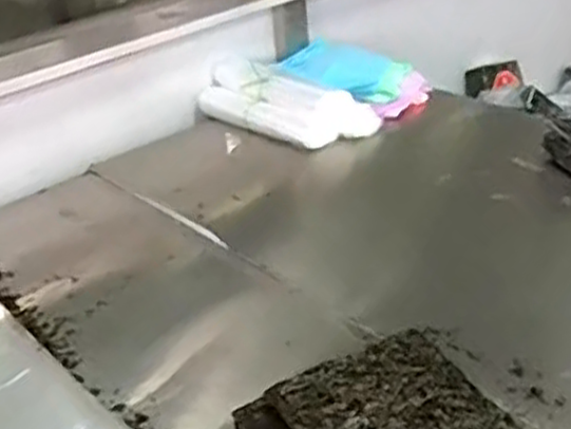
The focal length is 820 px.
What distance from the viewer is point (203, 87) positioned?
1.96 meters

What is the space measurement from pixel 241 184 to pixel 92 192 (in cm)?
33.1

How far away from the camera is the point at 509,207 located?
1509mm

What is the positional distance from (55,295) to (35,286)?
1.57 inches

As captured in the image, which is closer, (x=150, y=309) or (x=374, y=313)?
(x=374, y=313)

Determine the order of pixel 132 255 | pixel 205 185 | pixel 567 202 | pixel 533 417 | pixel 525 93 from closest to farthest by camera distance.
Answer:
pixel 533 417, pixel 567 202, pixel 132 255, pixel 205 185, pixel 525 93

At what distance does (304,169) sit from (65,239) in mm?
532

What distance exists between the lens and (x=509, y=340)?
1215mm

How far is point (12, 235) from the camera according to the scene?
1.59 meters

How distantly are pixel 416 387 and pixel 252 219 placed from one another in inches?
43.43

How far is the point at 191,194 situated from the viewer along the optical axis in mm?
1744

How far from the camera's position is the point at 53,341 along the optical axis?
4.064 feet

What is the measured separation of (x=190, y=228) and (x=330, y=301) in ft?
1.34

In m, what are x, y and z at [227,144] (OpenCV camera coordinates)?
(-0.127, -0.153, 1.784)

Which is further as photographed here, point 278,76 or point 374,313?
point 278,76

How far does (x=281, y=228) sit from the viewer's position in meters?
1.92

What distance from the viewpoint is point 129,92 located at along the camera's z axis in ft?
6.06

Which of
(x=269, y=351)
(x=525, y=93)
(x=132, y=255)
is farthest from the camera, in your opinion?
(x=525, y=93)

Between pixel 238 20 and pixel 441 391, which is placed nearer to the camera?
pixel 441 391

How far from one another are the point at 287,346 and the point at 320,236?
2.737 feet

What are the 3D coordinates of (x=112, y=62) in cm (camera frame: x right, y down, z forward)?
(-37.5, -32.8, 177.6)

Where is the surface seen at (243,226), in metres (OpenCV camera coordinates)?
(-0.097, 0.028, 1.872)

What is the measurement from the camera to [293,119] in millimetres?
1774
